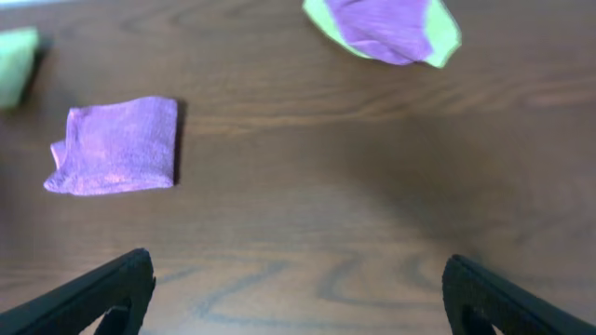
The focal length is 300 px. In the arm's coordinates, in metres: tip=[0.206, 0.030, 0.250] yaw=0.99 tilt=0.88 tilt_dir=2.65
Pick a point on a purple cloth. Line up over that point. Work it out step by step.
Purple cloth: pixel (115, 153)
Where the gripper would land: (321, 301)
Gap right in the picture ≈ -0.248 m
Gap up in the picture ≈ 0.165 m
Picture right, in the arm's axes = (cos(yaw), sin(yaw)) = (cos(0.99), sin(0.99)) = (0.549, 0.836)
Picture up, in the arm's axes = (-sin(yaw), cos(yaw)) = (-0.836, 0.549)
Move = gap right × picture right + gap up × picture up = -0.248 × (0.549, 0.836) + 0.165 × (-0.836, 0.549) = (-0.274, -0.117) m
Target = tip + move = (0.206, 0.030) + (-0.274, -0.117) = (-0.068, -0.087) m
Distance to move = √((-0.274)² + (-0.117)²) = 0.298 m
Already lined up (within 0.02 m)? 0.298 ≥ 0.02, so no
